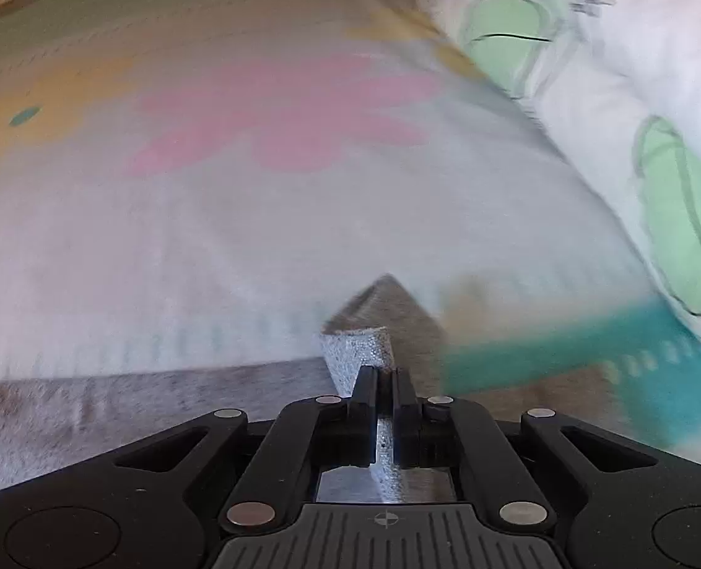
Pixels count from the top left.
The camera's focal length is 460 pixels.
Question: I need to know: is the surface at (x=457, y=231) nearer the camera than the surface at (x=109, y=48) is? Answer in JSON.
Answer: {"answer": true}

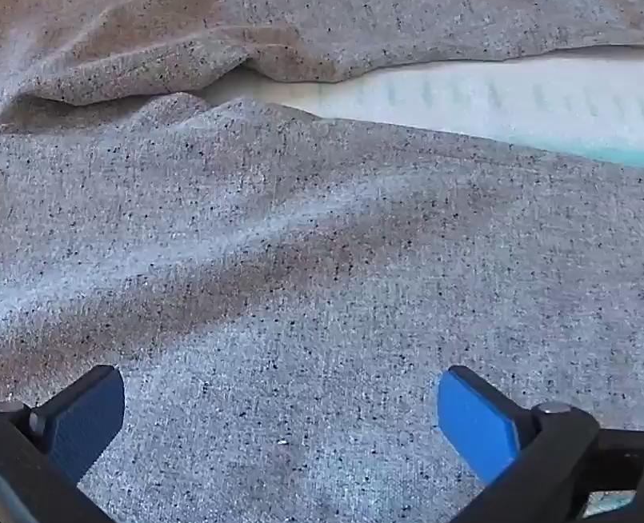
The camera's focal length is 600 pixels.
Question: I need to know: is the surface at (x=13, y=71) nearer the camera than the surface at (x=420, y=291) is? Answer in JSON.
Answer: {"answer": false}

